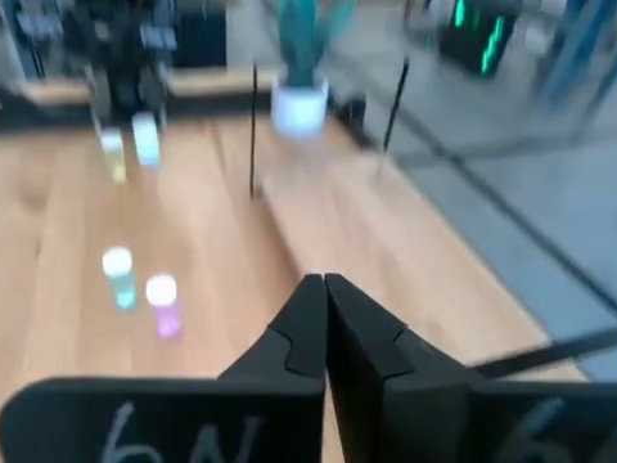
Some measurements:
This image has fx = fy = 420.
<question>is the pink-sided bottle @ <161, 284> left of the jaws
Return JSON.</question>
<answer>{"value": true}</answer>
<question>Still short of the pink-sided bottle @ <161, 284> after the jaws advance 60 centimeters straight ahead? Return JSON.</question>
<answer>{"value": false}</answer>
